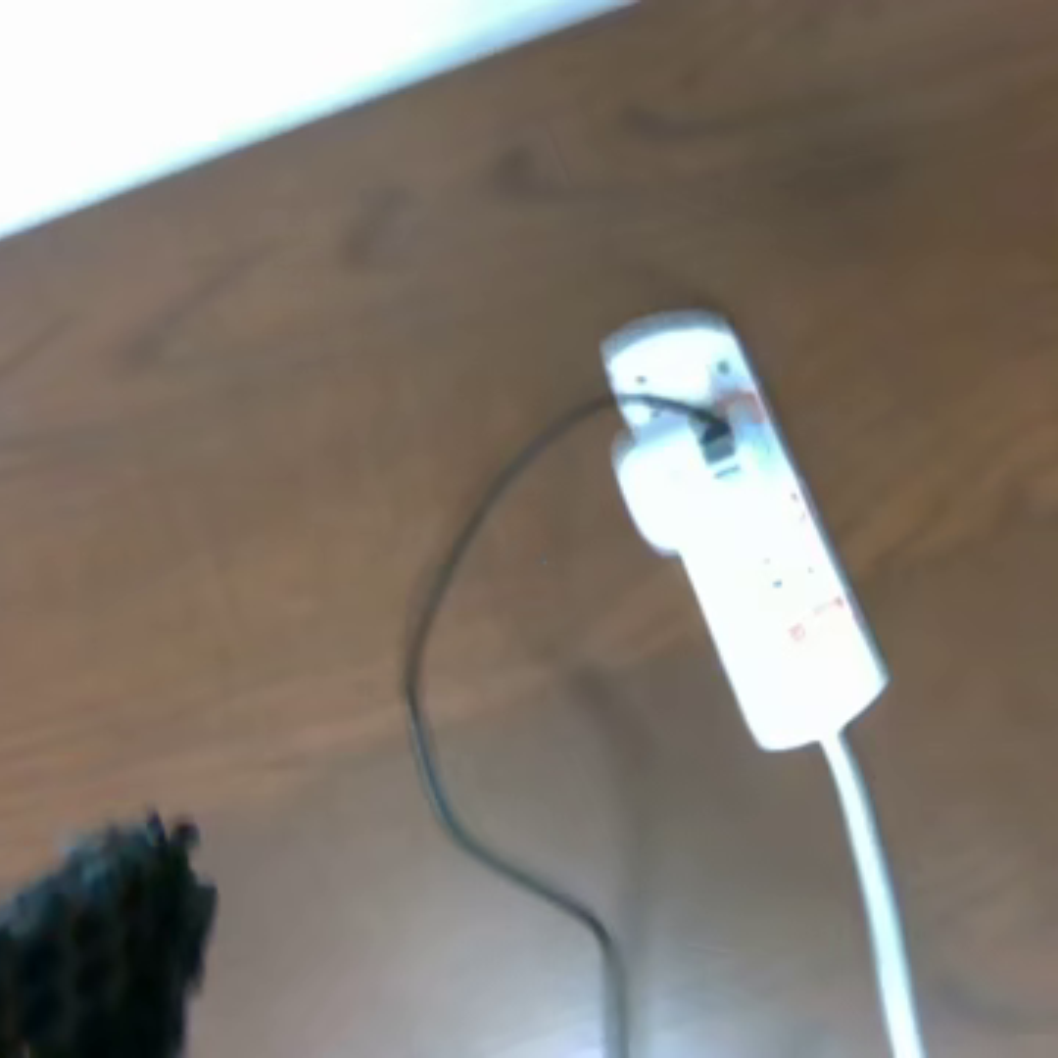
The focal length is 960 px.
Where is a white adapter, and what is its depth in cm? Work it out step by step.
Position in the image: (715, 495)
Endpoints: (742, 704), (874, 645)
Span in the image = √((874 − 742)² + (704 − 645)²) = 145 px
Real span ≈ 6.7 cm
Depth = focal length × real span / span in the image = 960 × 6.7 / 145 = 44.4 cm
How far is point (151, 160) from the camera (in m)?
0.54
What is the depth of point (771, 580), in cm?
44.4
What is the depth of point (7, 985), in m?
0.07
